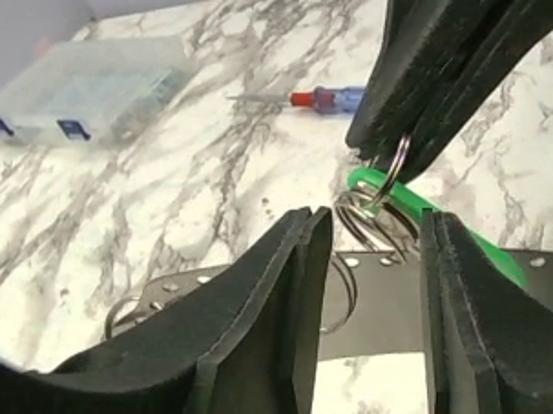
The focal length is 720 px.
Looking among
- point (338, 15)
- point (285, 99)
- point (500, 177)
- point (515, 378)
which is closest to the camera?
point (515, 378)

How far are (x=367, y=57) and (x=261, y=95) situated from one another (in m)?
0.11

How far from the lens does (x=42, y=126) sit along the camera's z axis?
74.6 cm

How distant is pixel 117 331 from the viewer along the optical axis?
53.2cm

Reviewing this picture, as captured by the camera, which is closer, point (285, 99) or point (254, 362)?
point (254, 362)

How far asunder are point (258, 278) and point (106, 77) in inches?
27.04

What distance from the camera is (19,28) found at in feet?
3.06

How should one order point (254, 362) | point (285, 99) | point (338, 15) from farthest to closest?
1. point (338, 15)
2. point (285, 99)
3. point (254, 362)

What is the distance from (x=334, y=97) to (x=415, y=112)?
1.526 feet

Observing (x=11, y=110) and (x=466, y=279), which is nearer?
(x=466, y=279)

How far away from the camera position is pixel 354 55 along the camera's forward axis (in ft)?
2.22

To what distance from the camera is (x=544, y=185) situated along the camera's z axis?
0.46 metres

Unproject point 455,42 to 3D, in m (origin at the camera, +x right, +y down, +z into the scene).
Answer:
(0.037, -0.034, 0.143)

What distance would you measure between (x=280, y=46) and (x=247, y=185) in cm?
21.8

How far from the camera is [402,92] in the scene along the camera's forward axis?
0.489 feet

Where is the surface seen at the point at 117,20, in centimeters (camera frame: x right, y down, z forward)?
(-20.9, -24.9, 98.3)

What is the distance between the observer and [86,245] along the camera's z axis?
0.62m

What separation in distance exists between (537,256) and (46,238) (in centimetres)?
42.3

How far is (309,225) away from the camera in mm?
138

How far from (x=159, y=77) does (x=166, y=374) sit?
69.2cm

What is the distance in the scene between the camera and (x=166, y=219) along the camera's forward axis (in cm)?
60.4

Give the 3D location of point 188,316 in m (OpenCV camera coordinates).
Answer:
(-0.010, 0.013, 0.094)

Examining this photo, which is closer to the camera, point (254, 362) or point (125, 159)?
point (254, 362)
